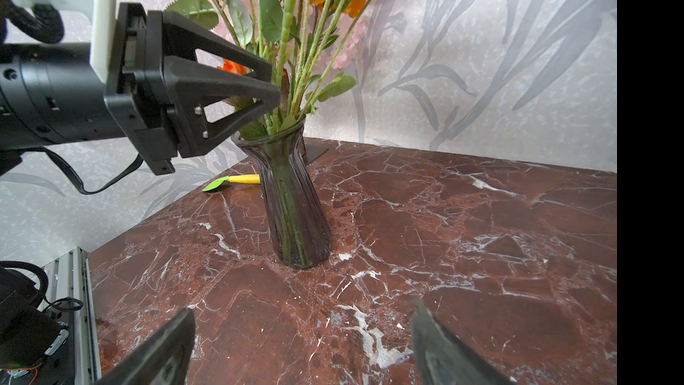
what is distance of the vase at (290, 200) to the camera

From the lens, the vase at (290, 200) is about 293 mm away.

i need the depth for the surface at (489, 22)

Measured from the camera, the surface at (489, 22) is 389 mm away.

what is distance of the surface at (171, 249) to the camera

The surface at (171, 249) appears at a camera distance of 477 mm.

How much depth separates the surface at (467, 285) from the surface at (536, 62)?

Along the optical axis, the surface at (536, 62) lies beyond the surface at (467, 285) by 100 mm.

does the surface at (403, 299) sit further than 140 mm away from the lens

yes

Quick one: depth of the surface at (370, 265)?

The picture puts the surface at (370, 265) at a depth of 331 mm.

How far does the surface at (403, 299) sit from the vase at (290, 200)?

The actual distance between the vase at (290, 200) and the surface at (403, 299) is close to 190 mm.

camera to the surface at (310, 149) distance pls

Relative to the camera, the surface at (310, 149) sits at a depth of 710 mm.

